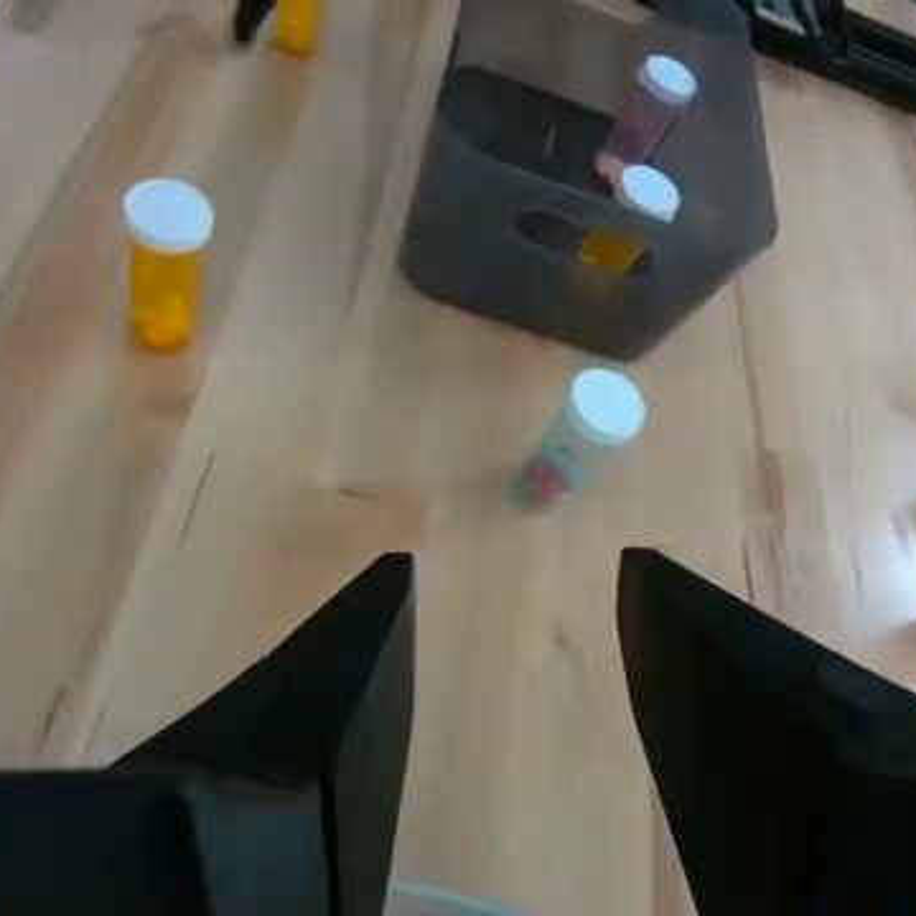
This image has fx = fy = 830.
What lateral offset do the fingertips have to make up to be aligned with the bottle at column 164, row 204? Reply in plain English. Maybe 0.10 metres to the left.
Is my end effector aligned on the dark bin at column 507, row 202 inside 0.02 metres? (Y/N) N
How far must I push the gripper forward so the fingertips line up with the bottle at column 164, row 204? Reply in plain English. Approx. 0.17 metres.
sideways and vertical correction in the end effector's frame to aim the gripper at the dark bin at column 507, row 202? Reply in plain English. Go 0.01 metres to the right and 0.04 metres up.
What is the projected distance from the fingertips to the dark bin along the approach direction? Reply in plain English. The dark bin is 0.22 metres ahead.
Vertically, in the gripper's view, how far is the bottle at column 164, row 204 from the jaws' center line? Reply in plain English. Go 0.04 metres up.
